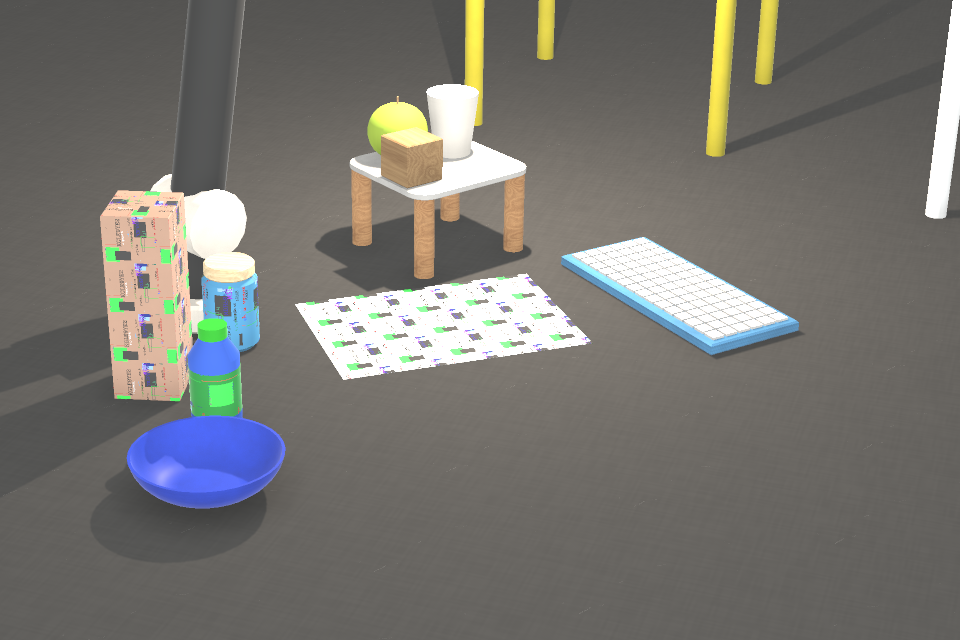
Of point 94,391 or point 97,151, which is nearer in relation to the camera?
point 94,391

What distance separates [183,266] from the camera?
1885mm

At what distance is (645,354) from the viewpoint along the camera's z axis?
2015 mm

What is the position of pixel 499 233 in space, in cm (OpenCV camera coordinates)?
(2.6, -11.4, 233.7)

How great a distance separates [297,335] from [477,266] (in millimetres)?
294

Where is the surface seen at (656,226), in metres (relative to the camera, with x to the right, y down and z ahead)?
(0.235, -0.125, 2.368)

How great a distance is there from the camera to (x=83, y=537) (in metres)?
1.65

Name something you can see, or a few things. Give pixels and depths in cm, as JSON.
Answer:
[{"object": "box", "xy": [147, 294], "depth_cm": 184.2}, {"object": "keyboard", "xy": [680, 295], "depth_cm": 212.5}]

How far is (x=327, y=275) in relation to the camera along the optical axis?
220.4 centimetres

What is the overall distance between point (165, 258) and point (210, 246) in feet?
0.62

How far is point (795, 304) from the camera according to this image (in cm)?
214.6

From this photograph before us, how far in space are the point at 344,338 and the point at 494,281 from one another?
0.794 ft

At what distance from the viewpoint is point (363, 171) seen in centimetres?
222.4

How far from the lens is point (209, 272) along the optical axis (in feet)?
6.44

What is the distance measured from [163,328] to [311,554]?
0.36 metres

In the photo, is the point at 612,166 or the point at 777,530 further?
the point at 612,166

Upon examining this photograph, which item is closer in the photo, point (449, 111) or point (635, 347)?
point (635, 347)

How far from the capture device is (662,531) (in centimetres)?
167.1
